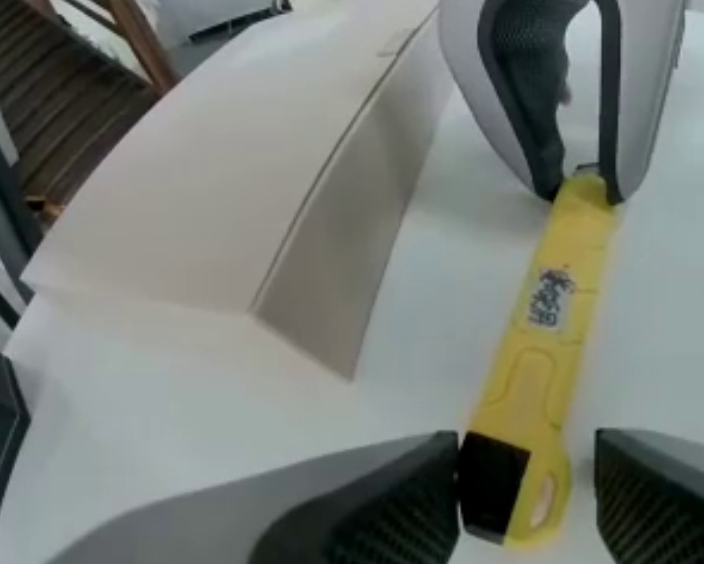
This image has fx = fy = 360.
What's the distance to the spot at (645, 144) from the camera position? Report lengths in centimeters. 9.1 cm.
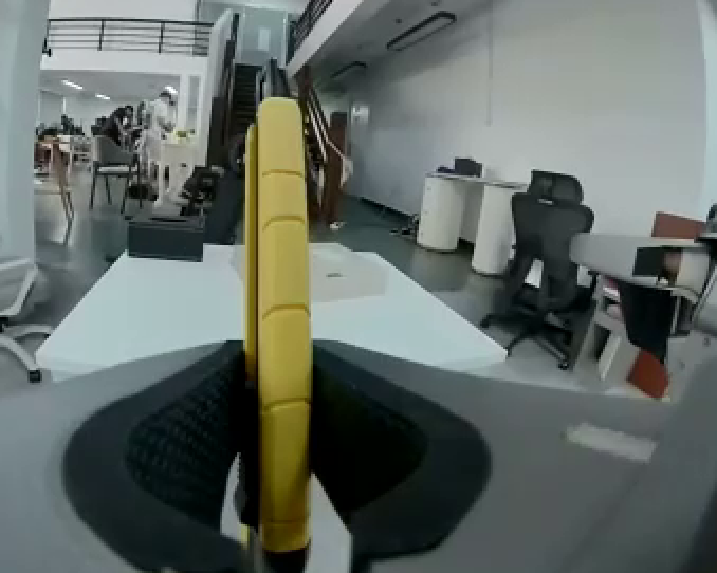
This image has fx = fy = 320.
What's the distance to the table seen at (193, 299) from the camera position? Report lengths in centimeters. 60.0 cm.
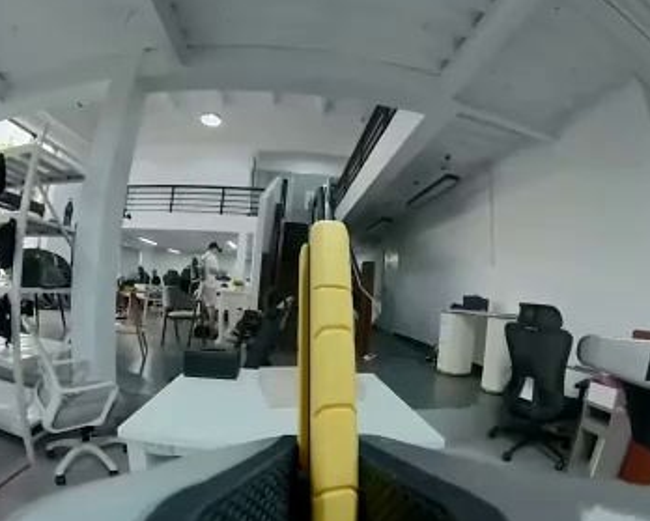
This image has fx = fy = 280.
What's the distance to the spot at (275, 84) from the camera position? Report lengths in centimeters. 195.7 cm.
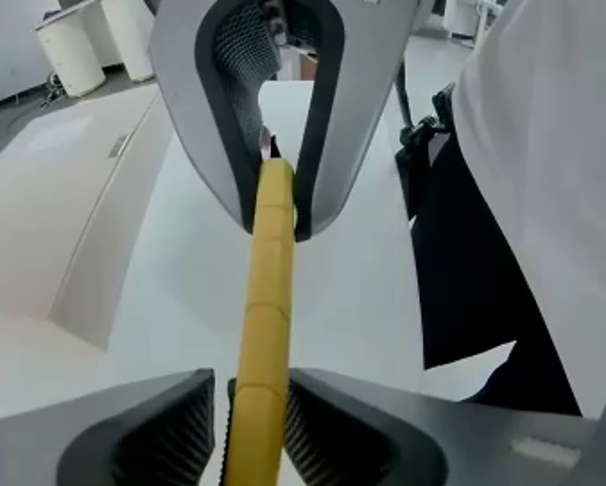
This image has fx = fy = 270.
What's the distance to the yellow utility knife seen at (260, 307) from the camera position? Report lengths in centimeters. 8.0 cm.
